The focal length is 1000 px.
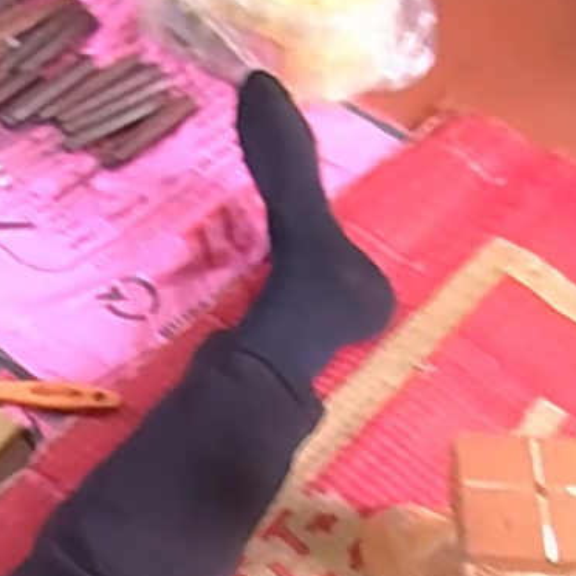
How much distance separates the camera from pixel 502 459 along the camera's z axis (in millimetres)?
521

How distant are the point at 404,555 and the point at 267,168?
0.301 metres

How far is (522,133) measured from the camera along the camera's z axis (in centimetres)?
91.8

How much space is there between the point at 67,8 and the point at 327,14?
26.9 centimetres

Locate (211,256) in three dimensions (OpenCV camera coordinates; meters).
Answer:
(-0.061, -0.025, 0.793)

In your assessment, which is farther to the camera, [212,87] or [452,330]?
[212,87]

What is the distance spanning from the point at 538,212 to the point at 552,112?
128mm

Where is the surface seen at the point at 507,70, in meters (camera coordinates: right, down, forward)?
(0.202, -0.202, 0.970)

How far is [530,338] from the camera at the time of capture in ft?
2.559

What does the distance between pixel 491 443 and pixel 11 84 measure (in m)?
0.587

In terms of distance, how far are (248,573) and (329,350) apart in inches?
6.94

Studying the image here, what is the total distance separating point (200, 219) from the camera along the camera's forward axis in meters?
0.816

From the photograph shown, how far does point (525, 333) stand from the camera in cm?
78.2

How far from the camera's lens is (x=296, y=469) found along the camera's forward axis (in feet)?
2.247

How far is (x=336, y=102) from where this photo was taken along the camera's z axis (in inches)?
36.23

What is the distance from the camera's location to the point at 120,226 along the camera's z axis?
0.808 metres

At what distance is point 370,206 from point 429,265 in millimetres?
70

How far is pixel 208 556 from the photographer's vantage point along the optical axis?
577 millimetres

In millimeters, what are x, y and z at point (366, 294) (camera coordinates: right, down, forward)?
(56, 5, 731)
